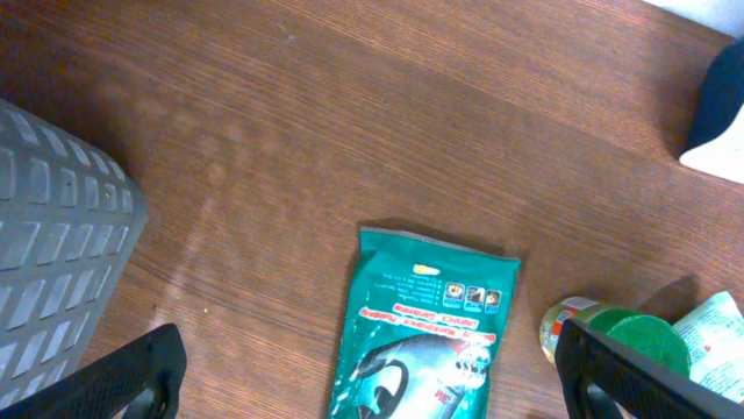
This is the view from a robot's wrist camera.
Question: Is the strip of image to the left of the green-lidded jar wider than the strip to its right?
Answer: yes

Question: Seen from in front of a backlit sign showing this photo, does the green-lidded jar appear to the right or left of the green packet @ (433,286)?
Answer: right

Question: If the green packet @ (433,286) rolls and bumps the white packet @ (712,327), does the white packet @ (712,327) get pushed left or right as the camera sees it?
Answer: right

